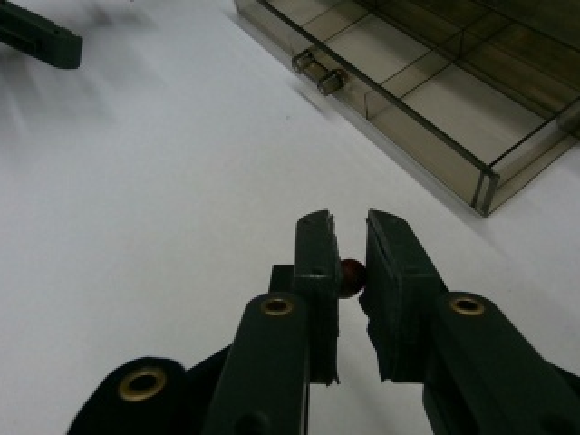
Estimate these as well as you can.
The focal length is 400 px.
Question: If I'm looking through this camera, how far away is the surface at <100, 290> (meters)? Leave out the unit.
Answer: 0.187

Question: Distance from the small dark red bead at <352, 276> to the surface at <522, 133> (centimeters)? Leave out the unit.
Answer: 14.4

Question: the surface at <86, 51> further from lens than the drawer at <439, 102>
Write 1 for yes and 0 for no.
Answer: 1

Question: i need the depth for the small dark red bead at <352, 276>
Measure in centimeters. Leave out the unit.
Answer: 9.1

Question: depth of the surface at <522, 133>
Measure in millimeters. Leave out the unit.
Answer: 182

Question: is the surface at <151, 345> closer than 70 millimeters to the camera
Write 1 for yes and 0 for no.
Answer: 0

